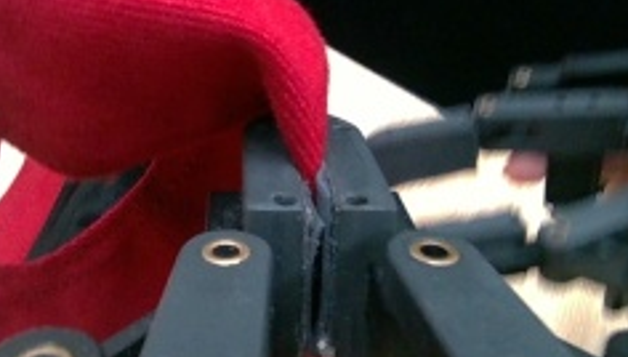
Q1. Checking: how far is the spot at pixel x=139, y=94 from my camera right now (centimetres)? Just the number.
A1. 10.9

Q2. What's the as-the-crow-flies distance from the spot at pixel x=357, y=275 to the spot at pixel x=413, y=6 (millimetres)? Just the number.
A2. 701

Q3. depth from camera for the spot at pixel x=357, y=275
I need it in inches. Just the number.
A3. 3.3

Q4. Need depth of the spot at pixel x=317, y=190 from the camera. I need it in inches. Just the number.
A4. 3.6

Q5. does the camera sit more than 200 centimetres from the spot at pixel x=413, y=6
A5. Nope

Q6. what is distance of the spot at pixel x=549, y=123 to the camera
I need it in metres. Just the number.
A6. 0.211

